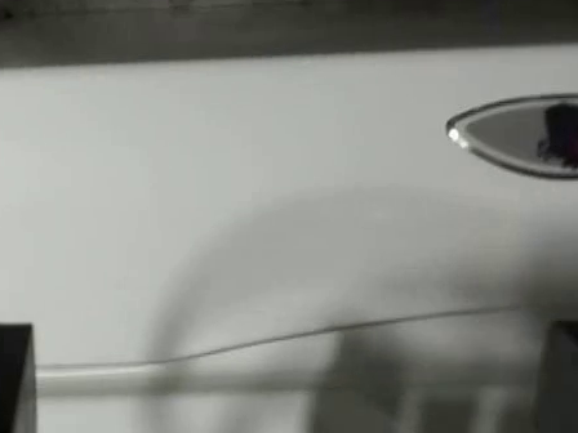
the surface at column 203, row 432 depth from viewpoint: 0.375 m
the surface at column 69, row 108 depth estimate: 0.406 m
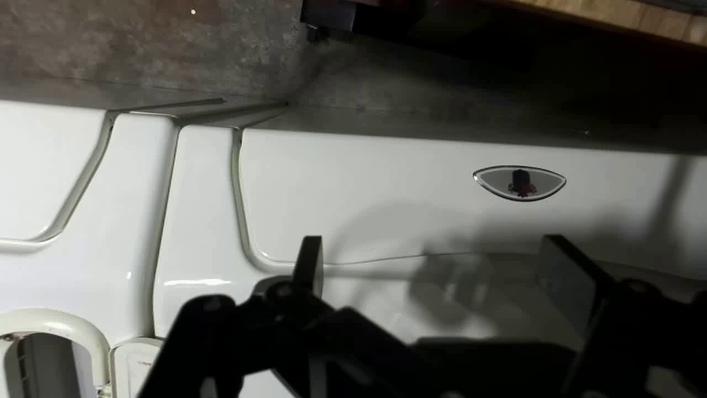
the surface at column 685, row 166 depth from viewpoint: 0.420 m
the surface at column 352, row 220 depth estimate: 0.392 m
